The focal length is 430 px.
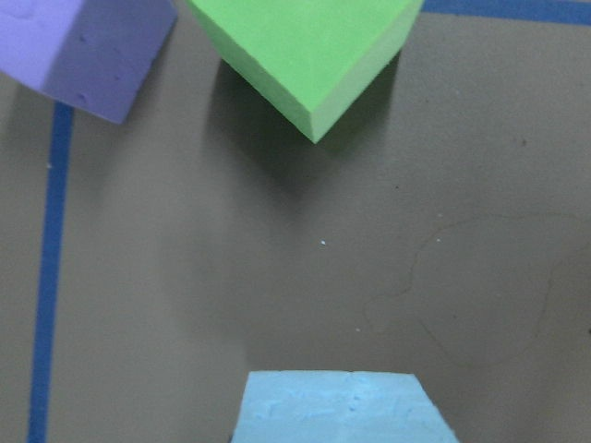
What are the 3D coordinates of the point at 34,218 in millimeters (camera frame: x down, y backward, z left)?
(-1, -212, 130)

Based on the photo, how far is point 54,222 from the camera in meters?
0.211

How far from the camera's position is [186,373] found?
0.207 metres

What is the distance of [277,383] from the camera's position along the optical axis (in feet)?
0.477

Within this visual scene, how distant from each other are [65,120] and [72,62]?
0.063 m

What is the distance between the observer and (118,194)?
0.207 meters

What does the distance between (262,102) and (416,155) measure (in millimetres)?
75

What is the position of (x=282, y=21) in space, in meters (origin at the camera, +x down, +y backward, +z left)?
(-0.065, -0.139, 0.004)

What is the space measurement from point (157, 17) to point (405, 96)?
11.5 centimetres

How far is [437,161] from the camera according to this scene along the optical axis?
7.68 inches

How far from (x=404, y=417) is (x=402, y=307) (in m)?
0.081

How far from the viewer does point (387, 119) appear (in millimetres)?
196

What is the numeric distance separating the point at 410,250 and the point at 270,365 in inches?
3.38

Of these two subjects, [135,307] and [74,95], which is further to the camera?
[135,307]

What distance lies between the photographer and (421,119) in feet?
0.640

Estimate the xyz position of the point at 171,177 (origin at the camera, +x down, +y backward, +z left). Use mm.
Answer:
(-20, -205, 60)

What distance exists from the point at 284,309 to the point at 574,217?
138mm

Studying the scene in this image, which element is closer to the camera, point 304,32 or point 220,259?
point 304,32

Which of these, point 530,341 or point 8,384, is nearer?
point 530,341

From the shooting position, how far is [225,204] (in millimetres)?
203

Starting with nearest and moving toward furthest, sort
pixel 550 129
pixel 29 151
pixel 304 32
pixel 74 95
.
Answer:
pixel 304 32, pixel 74 95, pixel 550 129, pixel 29 151

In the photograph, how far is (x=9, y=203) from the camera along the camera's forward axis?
212 millimetres

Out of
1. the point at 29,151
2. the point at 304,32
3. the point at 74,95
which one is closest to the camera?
the point at 304,32
